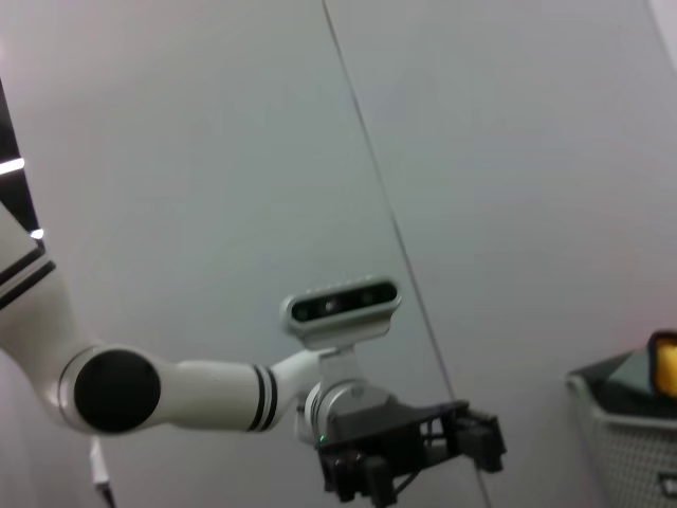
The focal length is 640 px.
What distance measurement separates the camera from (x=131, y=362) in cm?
43.6

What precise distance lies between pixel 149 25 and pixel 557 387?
64.3 centimetres

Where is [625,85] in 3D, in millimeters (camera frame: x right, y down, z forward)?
(348, -213, 804)

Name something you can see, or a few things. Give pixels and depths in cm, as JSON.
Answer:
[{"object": "box", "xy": [635, 423], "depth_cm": 54.6}]

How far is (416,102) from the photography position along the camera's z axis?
782mm

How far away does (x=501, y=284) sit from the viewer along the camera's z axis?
2.482 feet

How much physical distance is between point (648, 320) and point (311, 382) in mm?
453

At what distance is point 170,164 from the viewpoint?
75.3 centimetres

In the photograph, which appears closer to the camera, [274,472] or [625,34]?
[274,472]

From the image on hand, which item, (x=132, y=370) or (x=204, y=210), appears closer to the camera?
(x=132, y=370)

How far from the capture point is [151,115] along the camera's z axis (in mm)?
760

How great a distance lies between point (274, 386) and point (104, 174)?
0.385 m

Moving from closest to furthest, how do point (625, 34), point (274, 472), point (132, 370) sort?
point (132, 370)
point (274, 472)
point (625, 34)

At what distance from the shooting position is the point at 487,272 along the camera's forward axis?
757 millimetres

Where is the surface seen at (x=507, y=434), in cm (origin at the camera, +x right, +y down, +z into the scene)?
(18.3, 20.2, 73.1)

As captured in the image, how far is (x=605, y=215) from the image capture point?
77.7 centimetres

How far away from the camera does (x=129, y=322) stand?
728 millimetres

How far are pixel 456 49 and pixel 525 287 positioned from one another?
304mm
